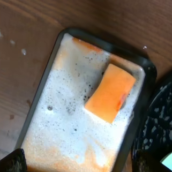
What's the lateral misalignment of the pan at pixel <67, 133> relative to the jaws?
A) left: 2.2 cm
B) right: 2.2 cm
A)

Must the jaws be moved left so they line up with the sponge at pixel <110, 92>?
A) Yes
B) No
B)

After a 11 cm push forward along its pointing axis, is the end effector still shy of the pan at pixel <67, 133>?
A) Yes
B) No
A)

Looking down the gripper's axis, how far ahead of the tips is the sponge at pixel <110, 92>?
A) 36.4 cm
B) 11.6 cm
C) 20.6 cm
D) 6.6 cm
C)

